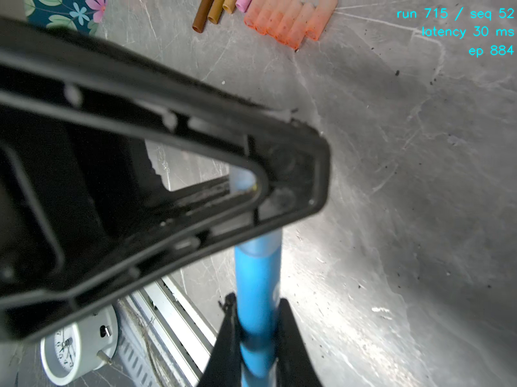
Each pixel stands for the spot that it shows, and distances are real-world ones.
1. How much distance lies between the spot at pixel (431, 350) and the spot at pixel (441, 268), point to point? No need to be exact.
~5 cm
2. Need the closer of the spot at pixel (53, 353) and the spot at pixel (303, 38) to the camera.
the spot at pixel (303, 38)
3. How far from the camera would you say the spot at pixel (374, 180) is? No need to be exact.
~18 cm
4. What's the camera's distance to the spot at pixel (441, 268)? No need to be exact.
~16 cm
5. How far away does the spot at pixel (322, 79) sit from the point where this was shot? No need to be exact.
~20 cm
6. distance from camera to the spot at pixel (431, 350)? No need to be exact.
~16 cm
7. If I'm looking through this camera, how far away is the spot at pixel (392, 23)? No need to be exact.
~18 cm
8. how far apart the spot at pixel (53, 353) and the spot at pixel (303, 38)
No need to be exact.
~46 cm
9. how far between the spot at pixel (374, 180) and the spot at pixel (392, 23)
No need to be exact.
~13 cm
